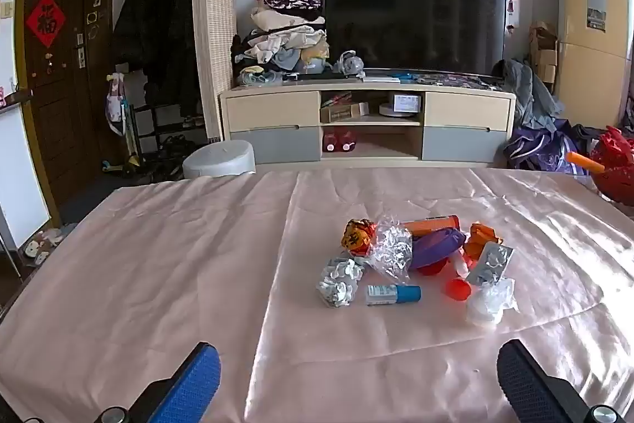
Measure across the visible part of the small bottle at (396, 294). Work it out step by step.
Physical span ≈ 5.6 cm
Opposite edges: (366, 295), (420, 294)
Span in the image = √((420 − 366)² + (295 − 294)²) = 54 px
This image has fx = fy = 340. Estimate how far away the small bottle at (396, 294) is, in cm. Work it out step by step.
Depth = focal length × physical span ÷ span in the image = 340 × 5.6 ÷ 54 = 35.3 cm
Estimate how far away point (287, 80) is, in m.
1.628
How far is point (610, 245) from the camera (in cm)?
43.1
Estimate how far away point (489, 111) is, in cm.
154.1
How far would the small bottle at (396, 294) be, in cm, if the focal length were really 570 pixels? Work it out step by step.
Depth = focal length × physical span ÷ span in the image = 570 × 5.6 ÷ 54 = 59.1 cm
